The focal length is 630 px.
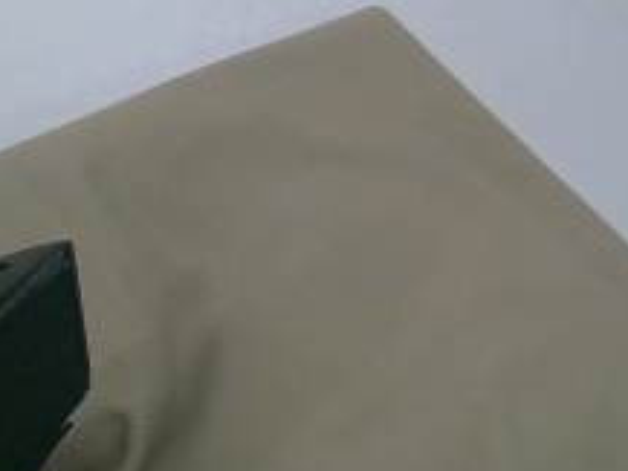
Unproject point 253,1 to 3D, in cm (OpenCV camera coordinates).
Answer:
(-2.2, -8.7, 23.7)

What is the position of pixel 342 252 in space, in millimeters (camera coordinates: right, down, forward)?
(9, 5, 183)

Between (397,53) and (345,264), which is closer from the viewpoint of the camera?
(345,264)

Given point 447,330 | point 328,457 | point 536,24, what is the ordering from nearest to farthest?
point 328,457 → point 447,330 → point 536,24

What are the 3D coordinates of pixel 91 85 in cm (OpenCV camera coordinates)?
(-6.7, -4.5, 19.1)

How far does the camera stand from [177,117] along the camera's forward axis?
192 mm

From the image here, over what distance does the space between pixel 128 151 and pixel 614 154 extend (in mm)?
188

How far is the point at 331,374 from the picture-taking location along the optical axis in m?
0.161

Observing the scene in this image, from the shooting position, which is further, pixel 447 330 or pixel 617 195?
pixel 617 195

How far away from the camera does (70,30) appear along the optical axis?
0.202m

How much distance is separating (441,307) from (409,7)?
14.4 centimetres

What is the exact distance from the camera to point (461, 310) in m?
0.184

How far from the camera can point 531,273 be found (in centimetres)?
20.0

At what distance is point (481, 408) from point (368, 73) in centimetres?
12.7

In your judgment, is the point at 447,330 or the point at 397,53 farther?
the point at 397,53

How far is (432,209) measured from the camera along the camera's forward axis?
203mm

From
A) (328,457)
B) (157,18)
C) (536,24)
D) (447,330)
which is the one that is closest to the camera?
(328,457)

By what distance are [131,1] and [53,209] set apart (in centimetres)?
9.4

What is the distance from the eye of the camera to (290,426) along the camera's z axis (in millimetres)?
150

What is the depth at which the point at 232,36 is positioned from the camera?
22.3 cm

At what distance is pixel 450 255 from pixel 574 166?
0.080 meters

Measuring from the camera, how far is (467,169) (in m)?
0.219

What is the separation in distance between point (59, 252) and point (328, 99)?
0.481 feet
